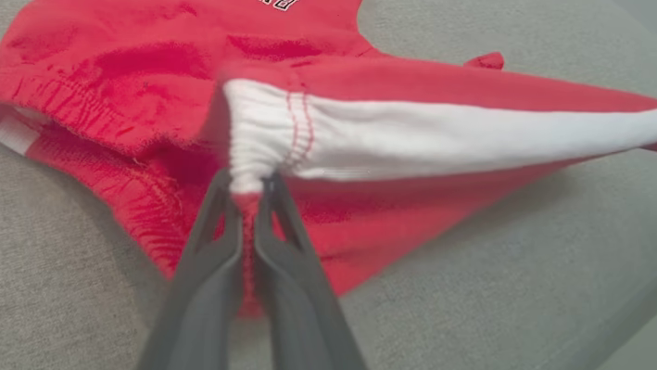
### Which has the larger depth value, point (69, 311) or point (170, 45)? Use a full sentence.
Of point (69, 311) and point (170, 45), the camera is farther from point (170, 45).

### Compute the depth of point (26, 223) in camera coordinates. A rough figure will do. Use a full sentence.
The depth of point (26, 223) is 180 mm.

### Along the viewing direction, how far away is point (578, 345)? A rough figure will do. Use a full sentence.
Point (578, 345) is at a depth of 267 mm.

### Tell me the distance from the viewpoint to point (101, 298). A rough figure will do. Use a full sentence.
Measured from the camera, point (101, 298) is 181 mm away.

### what depth is point (462, 335) at
A rough figure will do. Use a full sentence.
The range from the camera to point (462, 335) is 244 mm.

### How far is point (462, 335) away from point (578, 345)? A rough figure will do. Use a full sentence.
distance from point (462, 335) to point (578, 345) is roughly 71 mm

